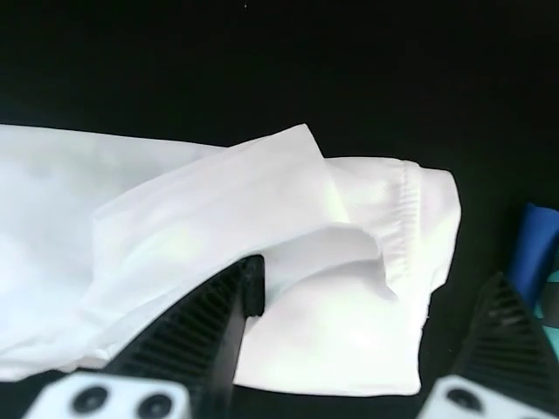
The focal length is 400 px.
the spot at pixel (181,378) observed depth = 3 in
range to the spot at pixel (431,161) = 8 in
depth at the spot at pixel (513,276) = 8 in
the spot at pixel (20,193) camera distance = 8 in
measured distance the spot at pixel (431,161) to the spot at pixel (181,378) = 7 in
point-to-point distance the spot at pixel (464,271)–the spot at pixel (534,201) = 2 in
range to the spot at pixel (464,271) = 8 in
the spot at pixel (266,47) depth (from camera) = 8 in
